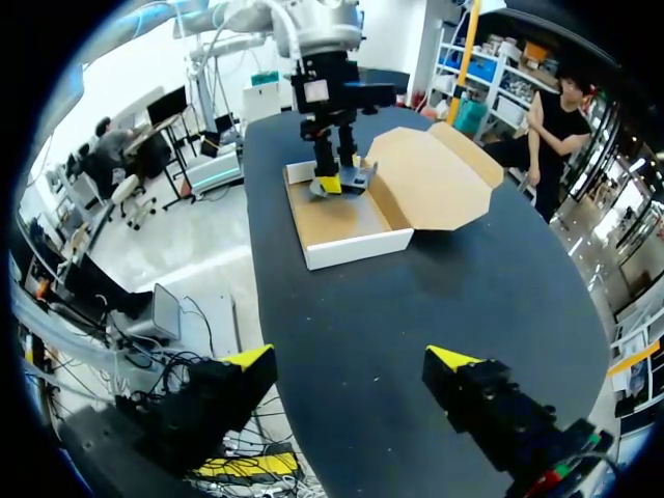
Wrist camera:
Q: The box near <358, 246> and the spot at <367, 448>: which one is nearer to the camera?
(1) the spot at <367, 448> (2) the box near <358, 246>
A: (1) the spot at <367, 448>
